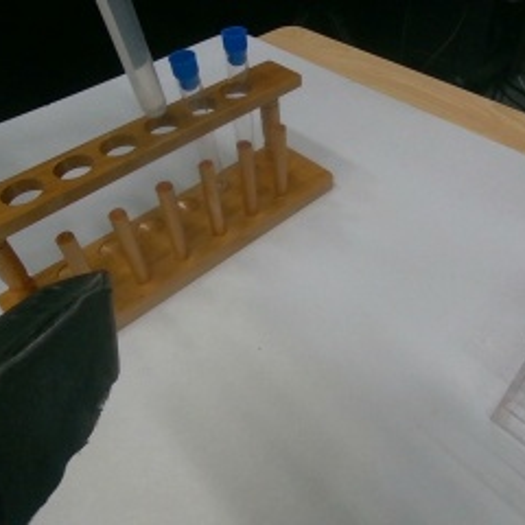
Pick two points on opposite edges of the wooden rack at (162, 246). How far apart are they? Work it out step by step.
Actual size ≈ 19.5 cm
Edges: (2, 281), (289, 149)
Size in the image = sqrt((289 - 2)^2 + (281 - 149)^2) = 316 px
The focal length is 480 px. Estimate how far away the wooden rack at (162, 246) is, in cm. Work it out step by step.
Distance = focal length * actual size / size in the image = 480 * 19.5 / 316 = 29.6 cm
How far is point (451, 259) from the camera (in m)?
0.33
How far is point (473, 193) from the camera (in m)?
0.37
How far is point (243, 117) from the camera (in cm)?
33.3
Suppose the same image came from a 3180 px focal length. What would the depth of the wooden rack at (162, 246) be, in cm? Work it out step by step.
Distance = focal length * actual size / size in the image = 3180 * 19.5 / 316 = 196.2 cm
